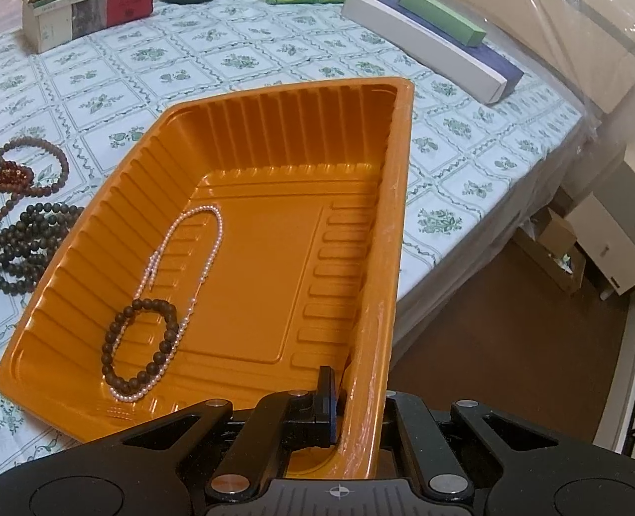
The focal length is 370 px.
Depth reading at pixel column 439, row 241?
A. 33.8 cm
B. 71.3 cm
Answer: A
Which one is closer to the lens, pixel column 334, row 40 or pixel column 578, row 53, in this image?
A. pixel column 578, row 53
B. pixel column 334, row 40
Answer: B
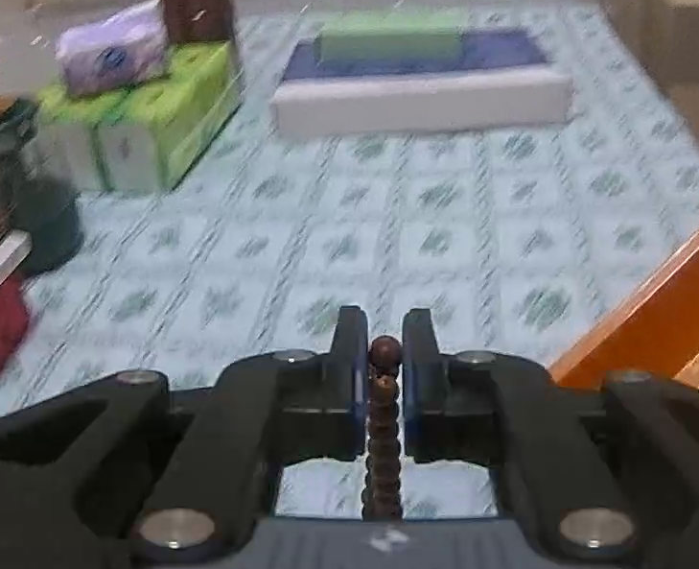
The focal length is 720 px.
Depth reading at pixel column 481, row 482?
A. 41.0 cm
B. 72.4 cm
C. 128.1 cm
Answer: A
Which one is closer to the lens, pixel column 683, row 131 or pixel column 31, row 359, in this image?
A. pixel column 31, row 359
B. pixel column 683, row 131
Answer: A
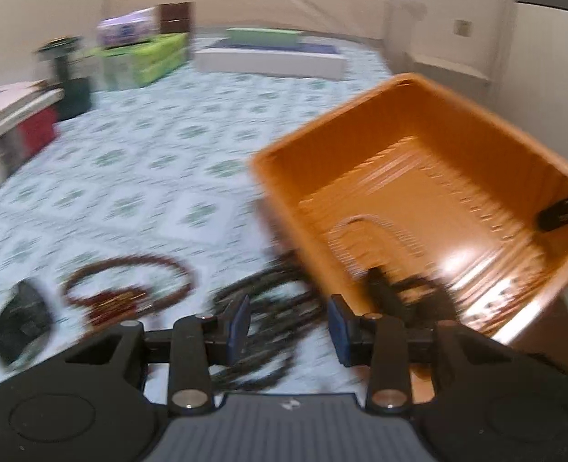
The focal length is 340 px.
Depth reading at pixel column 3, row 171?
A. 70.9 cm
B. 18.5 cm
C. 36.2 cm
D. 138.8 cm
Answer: C
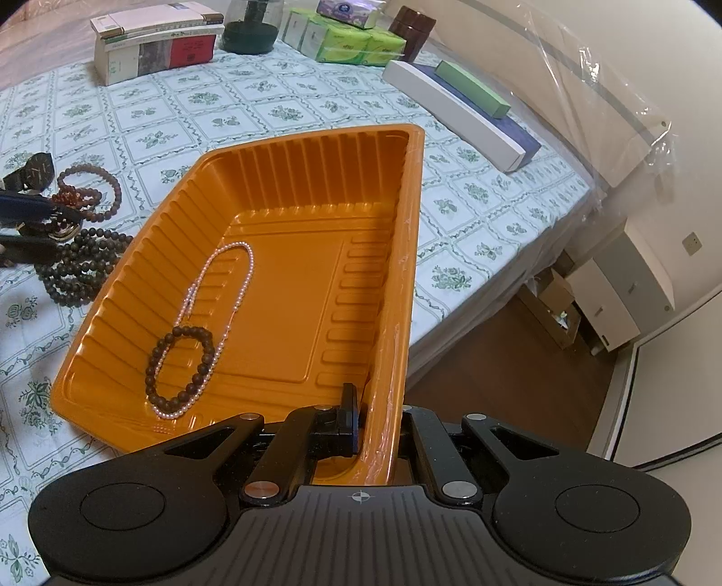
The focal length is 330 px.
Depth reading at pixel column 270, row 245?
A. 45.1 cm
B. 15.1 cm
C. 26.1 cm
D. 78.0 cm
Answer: C
